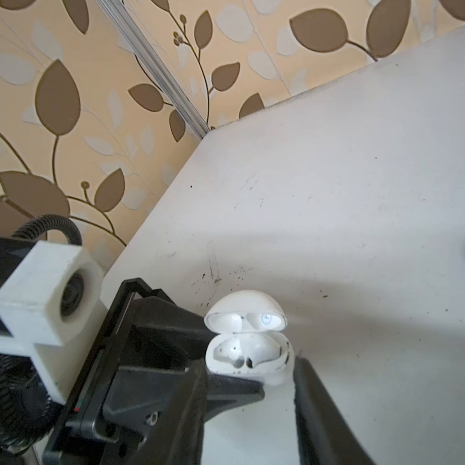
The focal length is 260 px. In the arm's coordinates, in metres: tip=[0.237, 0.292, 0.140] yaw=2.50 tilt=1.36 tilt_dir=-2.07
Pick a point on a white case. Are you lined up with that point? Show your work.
White case: at (247, 341)
Going straight down, the gripper lands at: (361, 452)
Offset right in the image ≈ -0.018 m
Offset up in the image ≈ 0.029 m
Image right, in the arm's axes = (cos(yaw), sin(yaw)) = (cos(2.50), sin(2.50)) = (-0.801, 0.598)
Image up, in the arm's axes = (-sin(yaw), cos(yaw)) = (-0.598, -0.801)
Move = offset right × image right + offset up × image up = -0.018 × (-0.801, 0.598) + 0.029 × (-0.598, -0.801) = (-0.003, -0.034) m
New position = tip + move = (0.237, 0.292) + (-0.003, -0.034) = (0.234, 0.258) m
Distance to move = √((-0.003)² + (-0.034)²) = 0.034 m
Lined up (within 0.02 m)? 0.034 ≥ 0.02, so no
